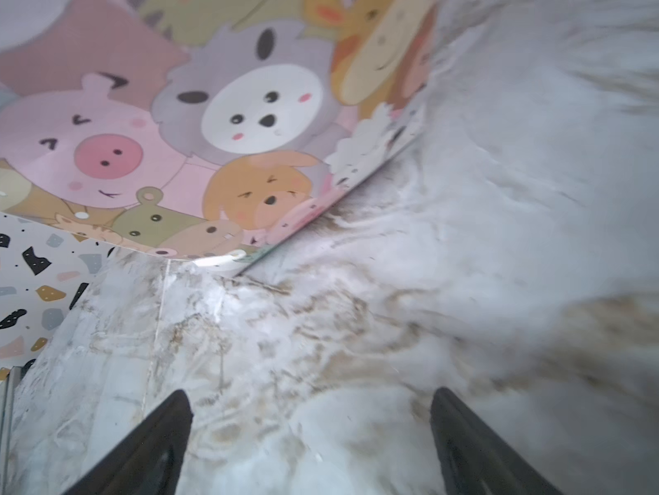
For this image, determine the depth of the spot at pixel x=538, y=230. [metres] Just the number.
0.149

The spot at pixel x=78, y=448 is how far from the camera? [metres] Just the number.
0.255

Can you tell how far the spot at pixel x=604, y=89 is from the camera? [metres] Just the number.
0.167

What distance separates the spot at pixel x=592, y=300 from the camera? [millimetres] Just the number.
125

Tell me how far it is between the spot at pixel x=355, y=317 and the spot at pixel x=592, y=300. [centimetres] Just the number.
10.9

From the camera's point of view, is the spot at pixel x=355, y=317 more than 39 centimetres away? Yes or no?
No.

